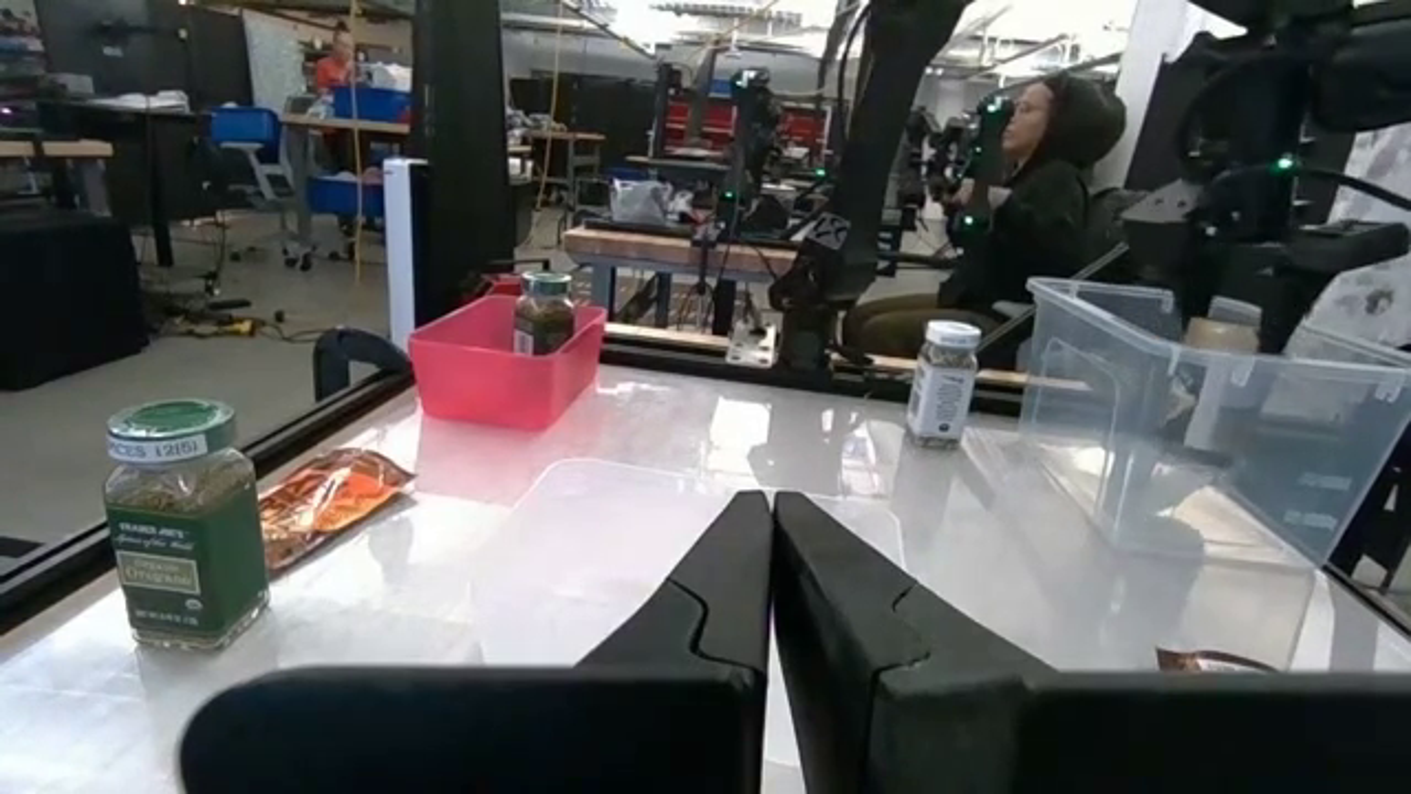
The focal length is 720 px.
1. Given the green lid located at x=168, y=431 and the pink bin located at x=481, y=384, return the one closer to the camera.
The green lid.
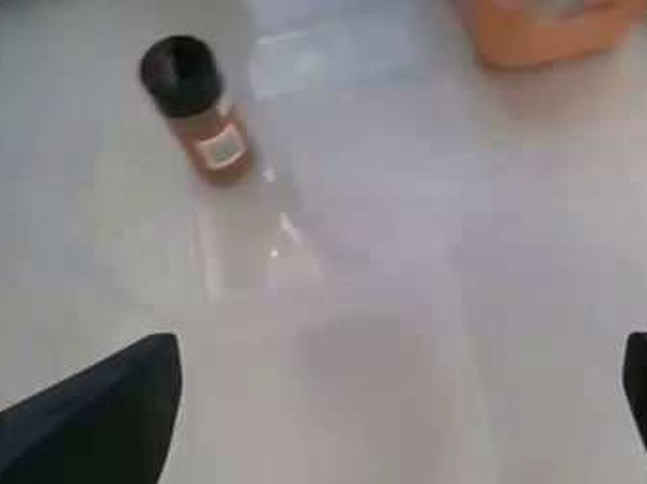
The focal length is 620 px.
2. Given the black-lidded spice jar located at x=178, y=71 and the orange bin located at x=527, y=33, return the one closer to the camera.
The black-lidded spice jar.
